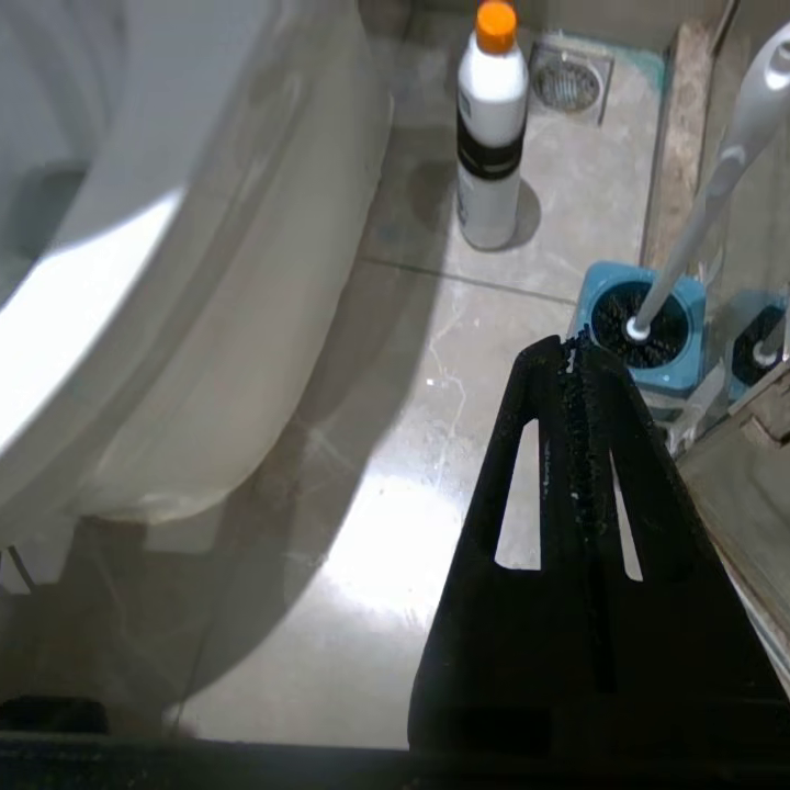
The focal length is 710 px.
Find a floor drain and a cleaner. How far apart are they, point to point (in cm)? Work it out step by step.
Floor drain: pixel (567, 79), depth ≈ 81.5 cm
Cleaner: pixel (489, 132), depth ≈ 58.0 cm
Offset across the image ≈ 17.3 cm
Depth offset = 81.5 - 58.0 = 23.5 cm
Total distance = √(offset across the image² + depth offset²) = √(17.3² + 23.5²) = 29.2 cm
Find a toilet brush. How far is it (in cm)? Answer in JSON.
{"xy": [736, 143], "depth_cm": 36.1}
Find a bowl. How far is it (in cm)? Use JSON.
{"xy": [67, 307], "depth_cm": 29.5}
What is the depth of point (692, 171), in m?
0.735
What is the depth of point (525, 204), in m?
0.765
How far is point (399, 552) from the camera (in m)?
0.654
